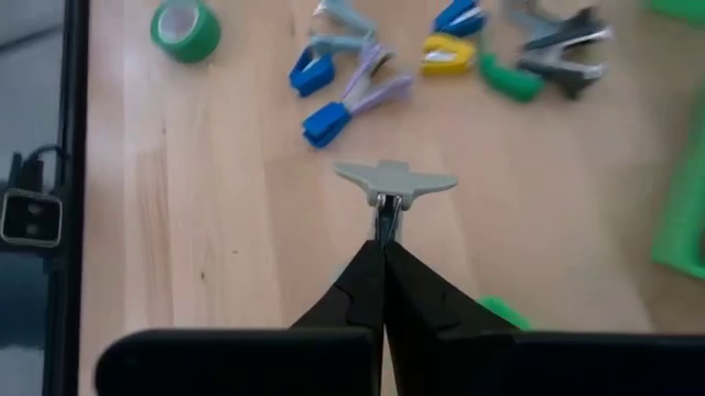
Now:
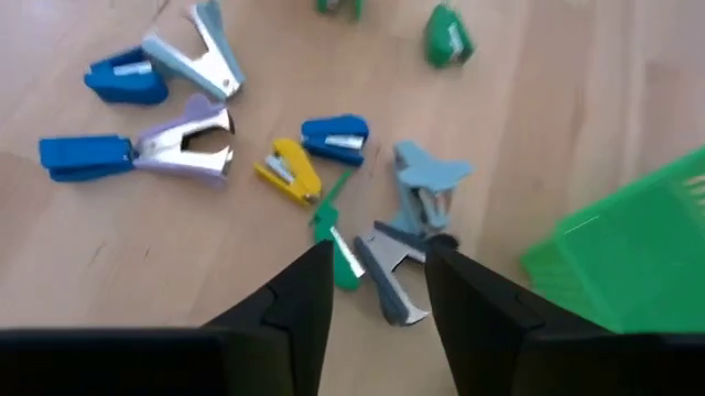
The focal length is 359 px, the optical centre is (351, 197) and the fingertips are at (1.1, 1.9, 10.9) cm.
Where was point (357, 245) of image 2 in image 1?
[522, 64]
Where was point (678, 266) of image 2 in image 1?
out of view
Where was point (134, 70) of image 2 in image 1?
[312, 64]
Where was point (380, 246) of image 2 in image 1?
[539, 54]
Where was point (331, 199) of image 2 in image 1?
[483, 53]
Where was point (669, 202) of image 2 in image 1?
out of view
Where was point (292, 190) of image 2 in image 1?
[458, 62]
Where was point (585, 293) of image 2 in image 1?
out of view
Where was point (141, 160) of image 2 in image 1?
[353, 108]
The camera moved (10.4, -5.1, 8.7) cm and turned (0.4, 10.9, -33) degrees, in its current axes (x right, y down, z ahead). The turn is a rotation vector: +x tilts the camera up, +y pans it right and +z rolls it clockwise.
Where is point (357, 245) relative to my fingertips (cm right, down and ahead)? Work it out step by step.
In image 1: (522, 64)
Lens distortion: small
Corrected for the turn = (522, 64) rotated by (-0.4, -10.9, 33) degrees = (486, 164)
Shift in x = 486 - 357 = 129 px
Pixels from centre = 486 - 351 = 135 px
Depth = (focal length * move right - pixels from centre * move ahead) / shift = (359 * 10.4 - 135 * 8.7) / 129 = (3733.6 - 1174.5) / 129 = 2559.1 / 129 = 19.8 cm
Right of the camera = (x - centre x) * depth / focal length = (357 - 351) * 19.8 / 359 = 0.3 cm
Down from the camera = (y - centre y) * depth / focal length = (245 - 197) * 19.8 / 359 = 2.6 cm
From the fingertips = (right, down, depth) - fingertips = (0.3, 2.6, 19.8) - (1.1, 1.9, 10.9) = (-0.8, 0.7, 8.9) cm
If I closed now, would that point be between the fingertips? no
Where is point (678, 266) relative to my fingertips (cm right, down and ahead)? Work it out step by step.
In image 1: out of view, so can't triangulate
Depth by eye: about 22.0 cm
Right of the camera: about 20.3 cm
Down from the camera: about 4.3 cm
From the fingertips = (right, down, depth) - fingertips = (20.3, 4.3, 22.0) - (1.1, 1.9, 10.9) = (19.2, 2.4, 11.1) cm
If I closed now, would that point be between the fingertips? no
